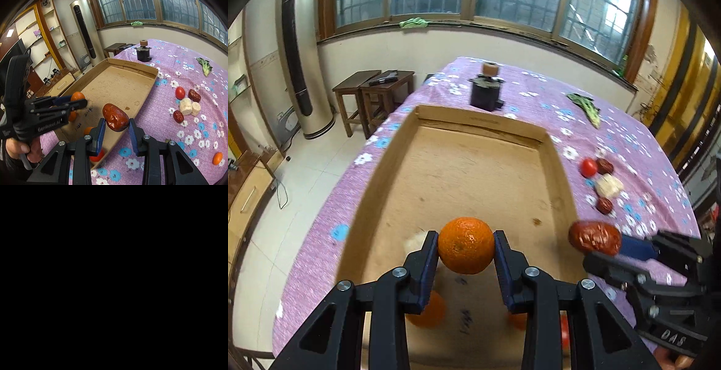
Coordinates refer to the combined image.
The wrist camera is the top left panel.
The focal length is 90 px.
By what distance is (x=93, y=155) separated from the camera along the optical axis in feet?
0.205

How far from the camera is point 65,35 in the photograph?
4.183 ft

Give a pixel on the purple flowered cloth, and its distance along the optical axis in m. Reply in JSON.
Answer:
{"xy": [185, 142], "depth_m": 0.124}

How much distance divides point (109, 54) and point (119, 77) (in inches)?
57.67

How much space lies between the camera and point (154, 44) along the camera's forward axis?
46.2 centimetres

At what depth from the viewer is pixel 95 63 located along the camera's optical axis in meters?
1.893

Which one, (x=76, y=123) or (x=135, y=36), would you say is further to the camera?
(x=135, y=36)

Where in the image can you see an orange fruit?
(217, 158)

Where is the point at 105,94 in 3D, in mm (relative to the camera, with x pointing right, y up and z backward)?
(-30, 11, -248)

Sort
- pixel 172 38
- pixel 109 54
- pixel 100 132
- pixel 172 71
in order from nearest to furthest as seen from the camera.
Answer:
pixel 100 132 → pixel 172 71 → pixel 172 38 → pixel 109 54

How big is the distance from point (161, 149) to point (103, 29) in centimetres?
209.7

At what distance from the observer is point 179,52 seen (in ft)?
1.182

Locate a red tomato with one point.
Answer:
(98, 156)

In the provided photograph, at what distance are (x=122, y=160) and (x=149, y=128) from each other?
0.282 ft

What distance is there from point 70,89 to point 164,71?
32.7cm

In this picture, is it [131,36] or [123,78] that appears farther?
[131,36]

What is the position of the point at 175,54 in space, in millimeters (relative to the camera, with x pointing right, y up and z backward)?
(323, 237, -351)

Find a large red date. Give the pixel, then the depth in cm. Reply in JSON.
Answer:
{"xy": [115, 117], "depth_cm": 10.4}

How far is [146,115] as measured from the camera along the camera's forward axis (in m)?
0.190

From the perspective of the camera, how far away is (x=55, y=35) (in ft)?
3.721

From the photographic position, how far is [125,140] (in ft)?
0.538
